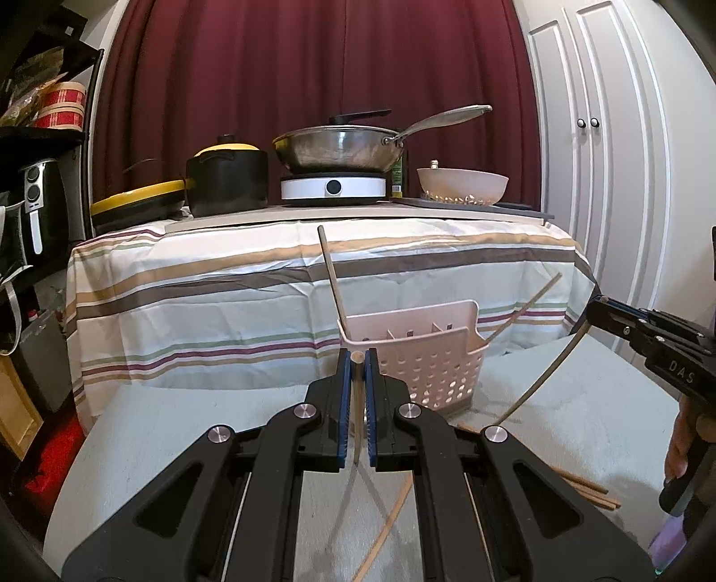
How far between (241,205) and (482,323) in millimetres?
595

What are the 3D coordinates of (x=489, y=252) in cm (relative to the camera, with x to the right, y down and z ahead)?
(25.3, -7.2, 49.0)

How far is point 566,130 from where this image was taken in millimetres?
723

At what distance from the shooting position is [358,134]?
0.48 metres

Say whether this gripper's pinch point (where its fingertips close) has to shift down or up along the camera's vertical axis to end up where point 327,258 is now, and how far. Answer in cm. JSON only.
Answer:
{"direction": "up", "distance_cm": 6.8}

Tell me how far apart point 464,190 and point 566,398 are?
460 mm

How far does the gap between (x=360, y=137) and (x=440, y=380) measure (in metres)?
0.46

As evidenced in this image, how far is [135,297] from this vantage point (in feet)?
1.33

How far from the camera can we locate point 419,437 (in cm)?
6.7

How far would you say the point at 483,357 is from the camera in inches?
12.73

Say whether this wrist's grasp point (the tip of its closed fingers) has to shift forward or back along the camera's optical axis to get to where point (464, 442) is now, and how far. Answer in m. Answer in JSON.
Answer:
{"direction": "back", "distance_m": 0.062}

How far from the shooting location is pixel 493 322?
545mm

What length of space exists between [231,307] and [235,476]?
17.26 inches

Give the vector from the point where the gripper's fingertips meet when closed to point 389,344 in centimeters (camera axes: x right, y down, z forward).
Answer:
(3.1, 1.9, 13.7)

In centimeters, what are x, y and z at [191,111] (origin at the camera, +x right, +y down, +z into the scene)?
(-59.2, -63.2, 69.2)

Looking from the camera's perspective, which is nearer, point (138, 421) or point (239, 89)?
point (138, 421)

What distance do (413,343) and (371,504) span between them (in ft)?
0.59

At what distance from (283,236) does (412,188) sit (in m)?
0.61

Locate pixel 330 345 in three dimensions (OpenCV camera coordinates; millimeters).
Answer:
(-51, 103, 499)

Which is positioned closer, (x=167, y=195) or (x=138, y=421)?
(x=138, y=421)

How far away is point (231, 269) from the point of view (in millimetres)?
428

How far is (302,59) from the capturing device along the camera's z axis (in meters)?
0.73

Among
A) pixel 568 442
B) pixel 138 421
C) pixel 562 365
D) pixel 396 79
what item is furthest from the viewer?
pixel 396 79

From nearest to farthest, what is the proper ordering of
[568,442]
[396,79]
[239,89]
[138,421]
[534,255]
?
1. [568,442]
2. [138,421]
3. [534,255]
4. [239,89]
5. [396,79]

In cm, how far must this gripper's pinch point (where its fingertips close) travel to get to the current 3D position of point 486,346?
25.2

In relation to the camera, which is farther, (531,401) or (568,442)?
(531,401)

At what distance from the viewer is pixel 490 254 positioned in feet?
1.61
